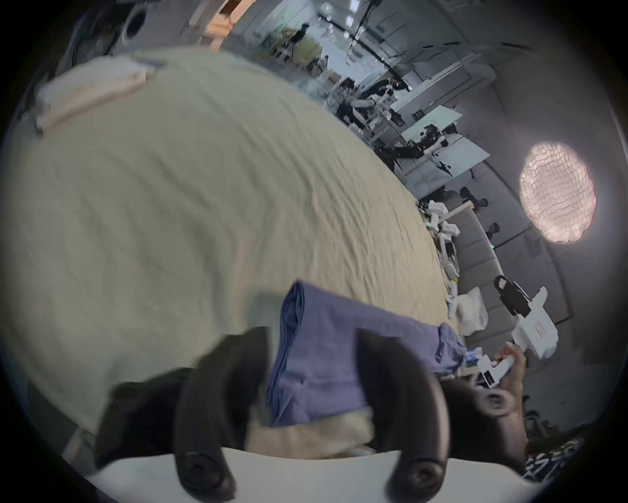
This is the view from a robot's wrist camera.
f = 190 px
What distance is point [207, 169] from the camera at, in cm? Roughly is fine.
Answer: It's about 18cm away.
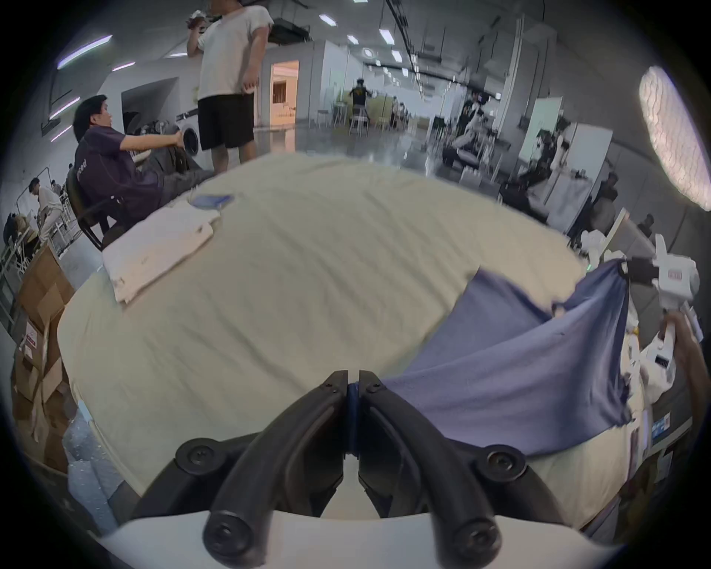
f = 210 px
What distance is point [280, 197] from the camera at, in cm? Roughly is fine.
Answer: It's about 48cm away.
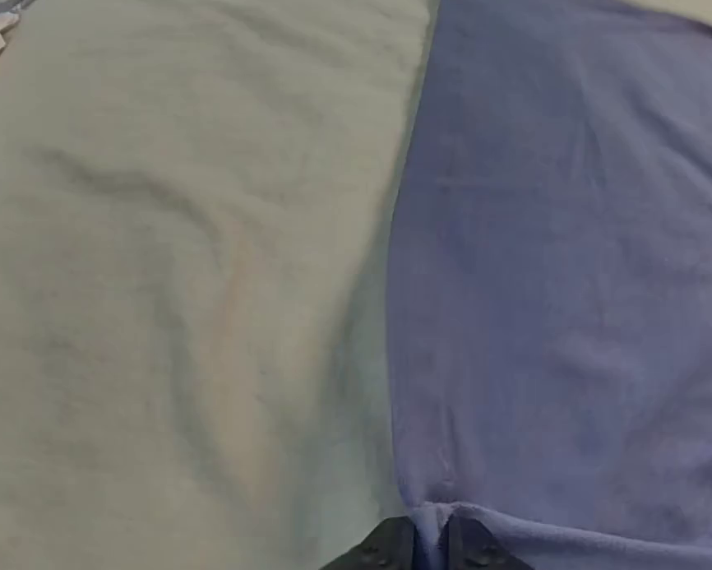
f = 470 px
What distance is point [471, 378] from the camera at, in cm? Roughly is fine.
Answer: It's about 16cm away.
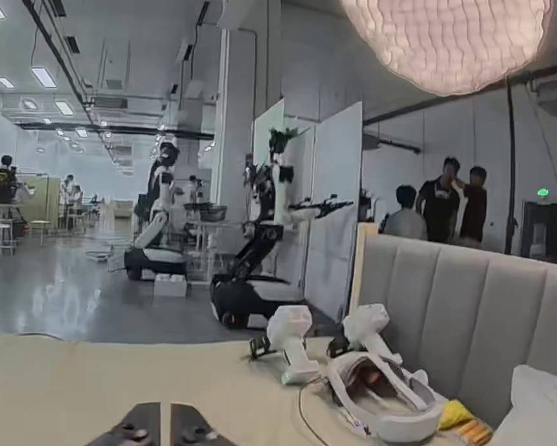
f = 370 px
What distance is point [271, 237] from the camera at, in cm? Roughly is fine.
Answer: It's about 279cm away.
